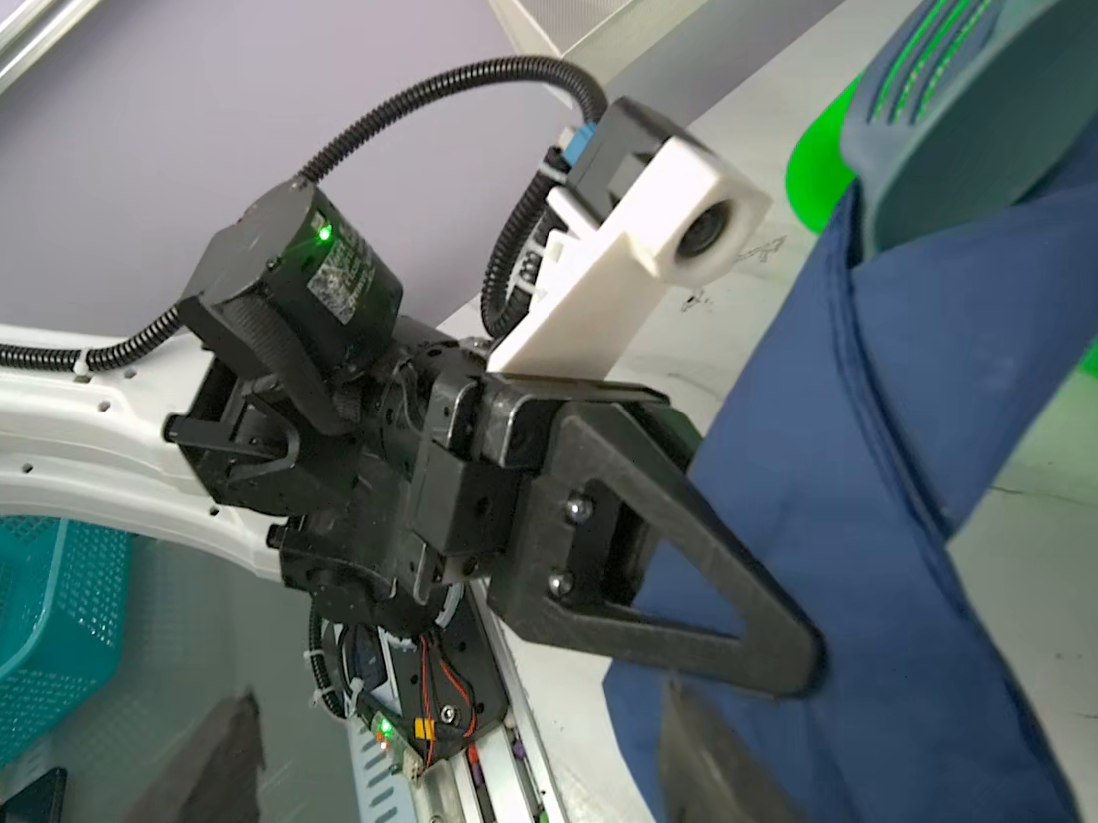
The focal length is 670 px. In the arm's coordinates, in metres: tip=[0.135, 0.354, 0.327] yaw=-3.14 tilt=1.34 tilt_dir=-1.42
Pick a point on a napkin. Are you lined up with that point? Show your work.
Napkin: at (903, 433)
Where the gripper would land if it went straight down: below the image
Error right in the image ≈ 0.074 m
Error up in the image ≈ 0.040 m
Image right, in the arm's axes = (cos(yaw), sin(yaw)) = (cos(-3.14), sin(-3.14)) = (-1.000, -0.002)
Image up, in the arm's axes = (-sin(yaw), cos(yaw)) = (0.002, -1.000)
Move = error right · image right + error up · image up = 0.074 · (-1.000, -0.002) + 0.040 · (0.002, -1.000) = (-0.074, -0.040) m
New position = tip + move = (0.135, 0.354) + (-0.074, -0.040) = (0.061, 0.314) m
Length of the move = √((-0.074)² + (-0.040)²) = 0.084 m
Lined up (within 0.02 m)? 0.084 ≥ 0.02, so no
